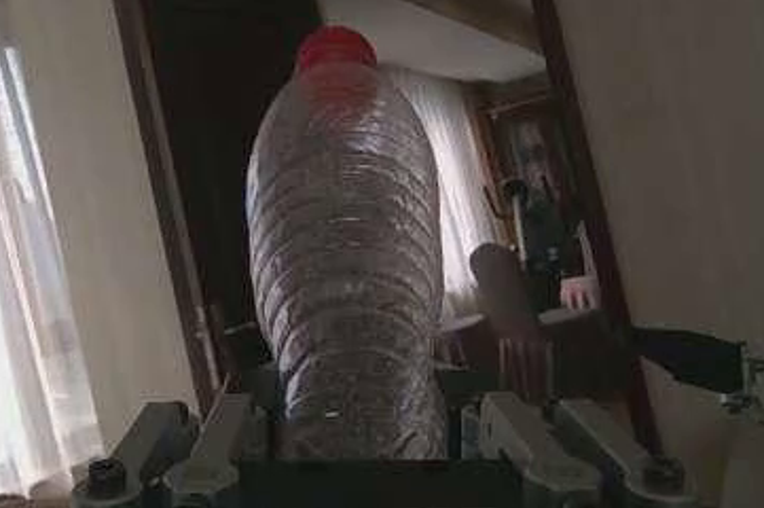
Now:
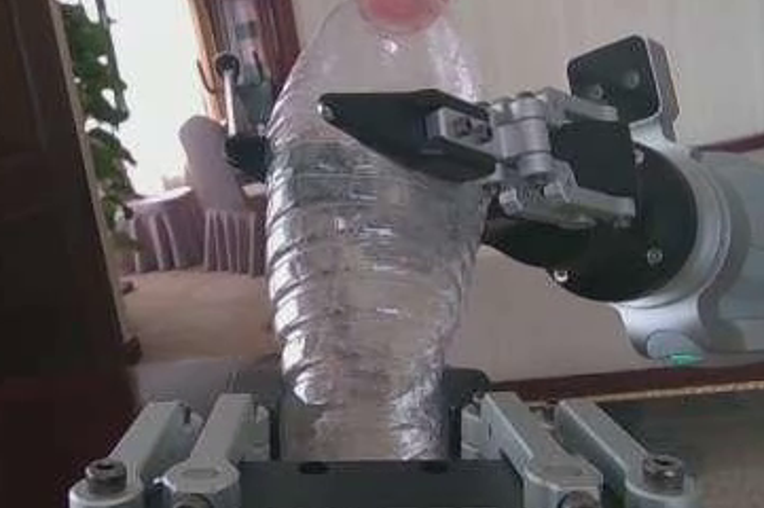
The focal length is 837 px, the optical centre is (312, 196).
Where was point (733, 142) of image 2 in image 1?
out of view
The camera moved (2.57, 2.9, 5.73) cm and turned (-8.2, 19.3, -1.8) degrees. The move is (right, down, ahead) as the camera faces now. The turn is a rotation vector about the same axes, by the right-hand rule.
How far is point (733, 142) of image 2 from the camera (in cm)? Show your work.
In image 1: out of view, so can't triangulate
Depth by eye ≈ 228.1 cm
